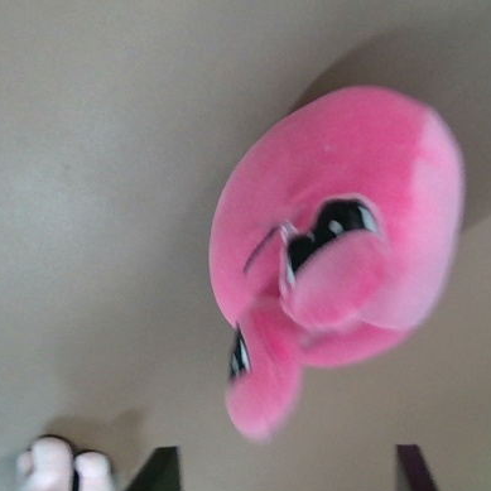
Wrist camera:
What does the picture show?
It shows a pink stuffed toy on a plain, light-coloured surface, seen from a gripper's camera.
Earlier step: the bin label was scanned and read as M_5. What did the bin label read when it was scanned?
The bin label read M_5.
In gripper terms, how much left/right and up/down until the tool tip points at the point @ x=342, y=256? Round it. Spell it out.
two centimetres to the right / seven centimetres up
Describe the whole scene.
A rounded, bright pink plush toy with black and white eye shapes rests on a plain grey-beige surface. Part of a pale pink and black item shows in the lower left corner. Two dark tips, likely the gripper's, poke in at the bottom edge.
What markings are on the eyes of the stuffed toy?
Black with white patches
